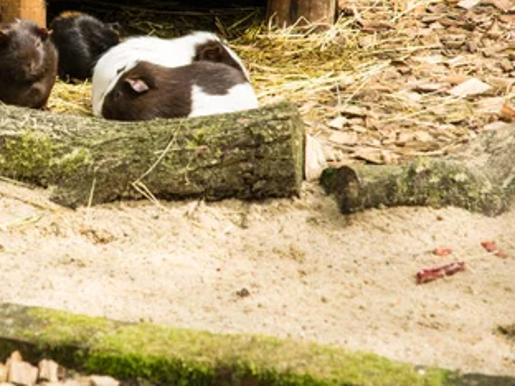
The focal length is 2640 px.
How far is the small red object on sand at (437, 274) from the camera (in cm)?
808.6
